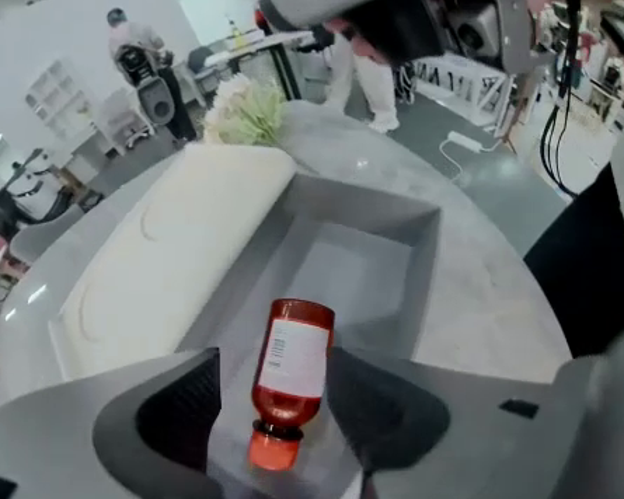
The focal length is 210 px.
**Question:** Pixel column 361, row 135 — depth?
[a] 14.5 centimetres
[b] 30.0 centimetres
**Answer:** b

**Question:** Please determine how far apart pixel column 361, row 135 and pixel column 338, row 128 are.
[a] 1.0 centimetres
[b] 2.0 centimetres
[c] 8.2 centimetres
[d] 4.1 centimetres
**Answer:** d

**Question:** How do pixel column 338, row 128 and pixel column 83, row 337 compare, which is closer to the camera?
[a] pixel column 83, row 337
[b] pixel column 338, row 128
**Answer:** a

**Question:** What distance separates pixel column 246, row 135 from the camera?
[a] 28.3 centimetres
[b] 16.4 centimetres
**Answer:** a

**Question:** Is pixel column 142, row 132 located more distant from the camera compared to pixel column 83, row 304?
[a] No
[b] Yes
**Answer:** b

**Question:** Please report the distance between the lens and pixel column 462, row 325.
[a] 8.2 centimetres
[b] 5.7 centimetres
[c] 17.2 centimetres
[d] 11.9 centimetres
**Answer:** c

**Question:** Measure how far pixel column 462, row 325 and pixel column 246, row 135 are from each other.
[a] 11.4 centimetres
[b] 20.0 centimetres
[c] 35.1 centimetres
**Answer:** c

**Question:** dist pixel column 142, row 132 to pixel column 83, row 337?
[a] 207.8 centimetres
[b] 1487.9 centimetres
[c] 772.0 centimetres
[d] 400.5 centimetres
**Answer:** d

